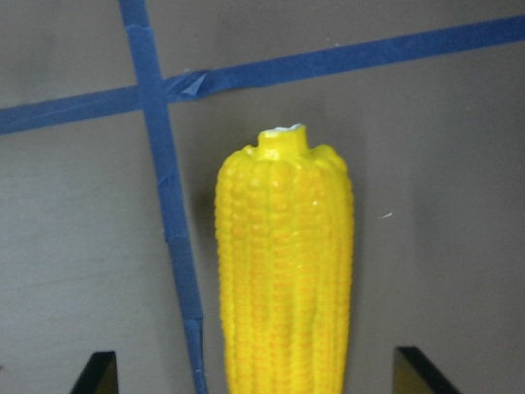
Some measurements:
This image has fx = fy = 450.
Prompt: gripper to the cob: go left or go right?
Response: right

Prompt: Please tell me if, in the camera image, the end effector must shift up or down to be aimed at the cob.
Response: up

